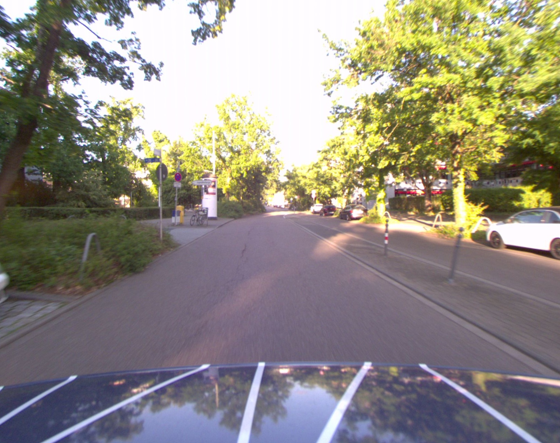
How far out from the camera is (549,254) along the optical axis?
952cm

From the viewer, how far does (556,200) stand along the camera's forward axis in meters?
25.5

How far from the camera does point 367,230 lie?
62.5 ft

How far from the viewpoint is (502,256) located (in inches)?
415

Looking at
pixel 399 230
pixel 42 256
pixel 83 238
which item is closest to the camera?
pixel 42 256

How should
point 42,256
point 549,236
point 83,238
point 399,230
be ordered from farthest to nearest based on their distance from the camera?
point 399,230 > point 549,236 > point 83,238 > point 42,256

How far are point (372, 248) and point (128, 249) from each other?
8.13m

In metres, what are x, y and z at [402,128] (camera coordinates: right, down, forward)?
(6.26, -4.86, 16.49)

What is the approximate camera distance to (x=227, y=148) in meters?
38.6

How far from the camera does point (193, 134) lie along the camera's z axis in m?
36.8

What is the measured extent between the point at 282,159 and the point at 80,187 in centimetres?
2316

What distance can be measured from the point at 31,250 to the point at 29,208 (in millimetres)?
17815

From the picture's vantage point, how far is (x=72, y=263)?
638cm

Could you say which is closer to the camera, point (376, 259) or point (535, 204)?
point (376, 259)

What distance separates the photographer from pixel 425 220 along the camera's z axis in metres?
27.0

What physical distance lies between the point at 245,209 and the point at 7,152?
39364 millimetres

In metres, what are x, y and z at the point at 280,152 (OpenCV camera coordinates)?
(-0.14, -9.11, 40.96)

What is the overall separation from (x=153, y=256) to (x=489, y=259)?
987cm

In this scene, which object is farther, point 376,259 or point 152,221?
point 152,221

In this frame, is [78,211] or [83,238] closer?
[83,238]

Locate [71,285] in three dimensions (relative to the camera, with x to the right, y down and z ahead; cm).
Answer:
(-376, 114, 548)

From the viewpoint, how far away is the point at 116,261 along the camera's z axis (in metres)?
6.60

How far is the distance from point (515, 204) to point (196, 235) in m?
25.0
